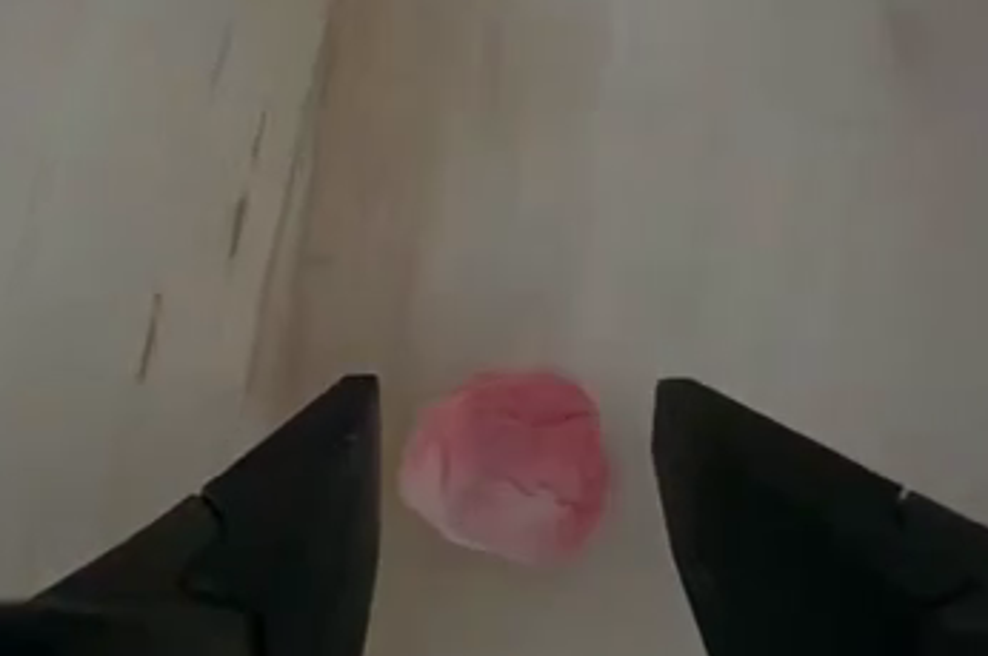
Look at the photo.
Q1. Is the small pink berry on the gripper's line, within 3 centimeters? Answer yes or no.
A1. Yes.

